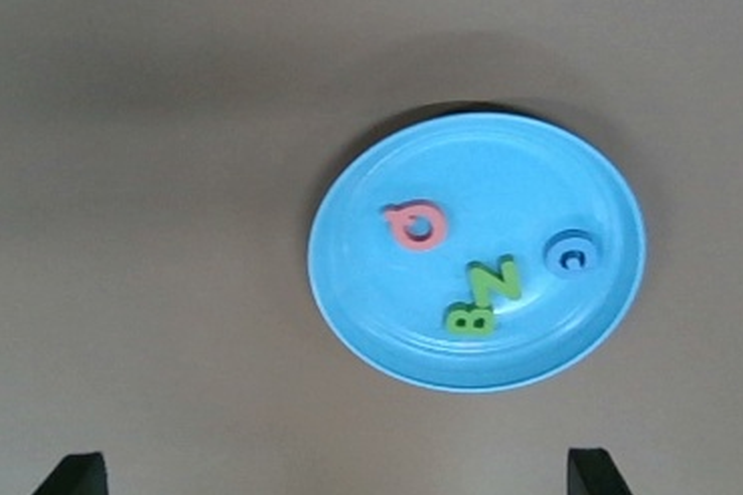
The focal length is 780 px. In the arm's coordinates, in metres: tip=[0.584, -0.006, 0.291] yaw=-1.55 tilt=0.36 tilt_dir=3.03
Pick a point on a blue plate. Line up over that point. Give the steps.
Blue plate: pixel (476, 246)
Where the gripper would land: (389, 41)
Offset right in the image ≈ 0.052 m
Offset up in the image ≈ -0.130 m
Image right, in the arm's axes = (cos(yaw), sin(yaw)) = (cos(-1.55), sin(-1.55)) = (0.021, -1.000)
Image up, in the arm's axes = (-sin(yaw), cos(yaw)) = (1.000, 0.021)
Move = offset right × image right + offset up × image up = 0.052 × (0.021, -1.000) + (-0.130) × (1.000, 0.021) = (-0.129, -0.055) m
Goal = tip + move = (0.584, -0.006) + (-0.129, -0.055) = (0.455, -0.061) m
Distance to move = √((-0.129)² + (-0.055)²) = 0.140 m
Lined up to begin with (within 0.02 m)? 0.140 ≥ 0.02, so no
